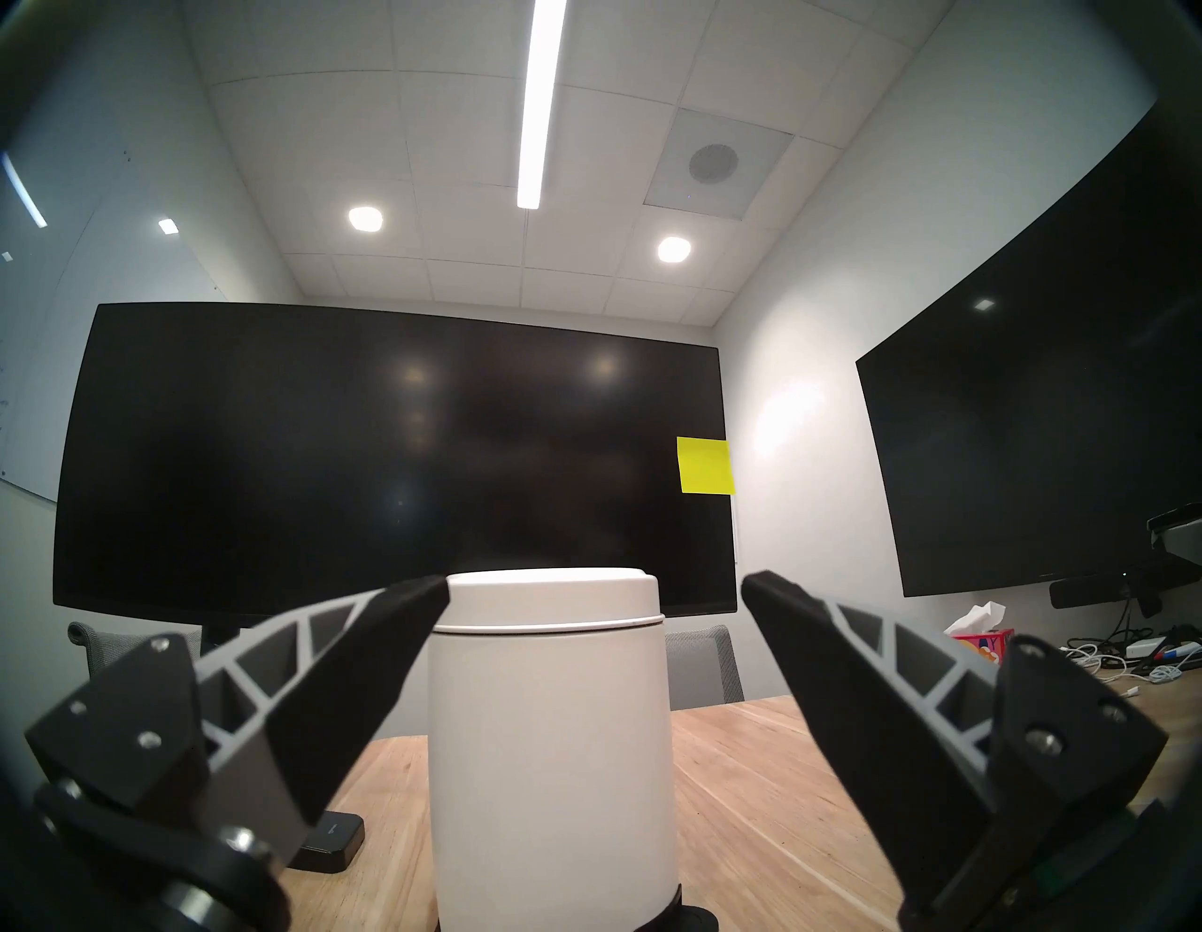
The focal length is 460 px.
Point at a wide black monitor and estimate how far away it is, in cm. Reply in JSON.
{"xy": [391, 467], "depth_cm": 48.4}
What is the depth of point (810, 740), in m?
0.707
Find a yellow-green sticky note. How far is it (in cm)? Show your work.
Location: (706, 467)
Edge pixels: (704, 438), (707, 493)
Apparent size = √((707 - 704)² + (493 - 438)²) = 55 px
True size ≈ 7.2 cm
Depth = focal length · true size / apparent size = 460 · 7.2 / 55 = 60.2 cm
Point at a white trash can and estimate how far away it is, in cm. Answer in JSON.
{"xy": [549, 749], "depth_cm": 24.0}
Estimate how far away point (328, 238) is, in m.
2.565
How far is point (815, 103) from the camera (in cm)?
178.1
